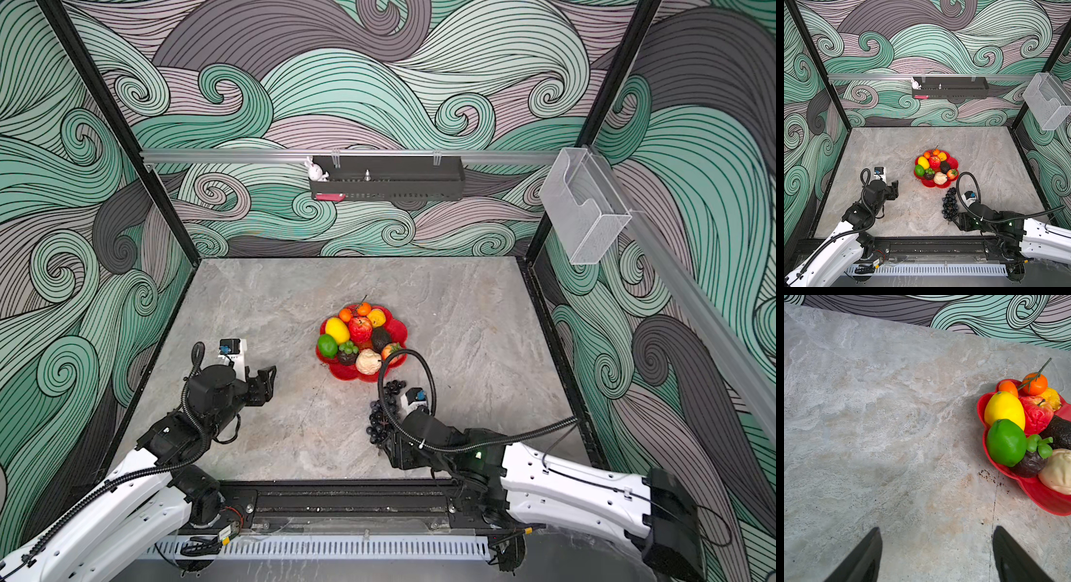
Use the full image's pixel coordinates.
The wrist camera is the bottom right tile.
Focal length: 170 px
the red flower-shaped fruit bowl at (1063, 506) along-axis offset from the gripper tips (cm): 10.4
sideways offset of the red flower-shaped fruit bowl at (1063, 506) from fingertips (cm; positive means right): 17.8
